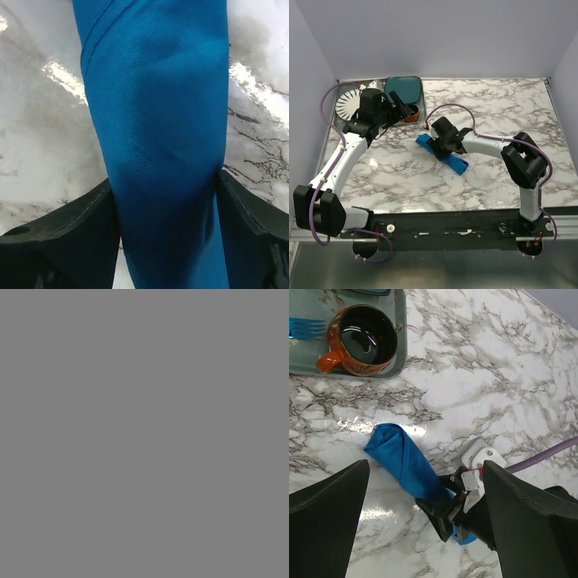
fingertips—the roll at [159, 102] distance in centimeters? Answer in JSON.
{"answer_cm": 5.4}
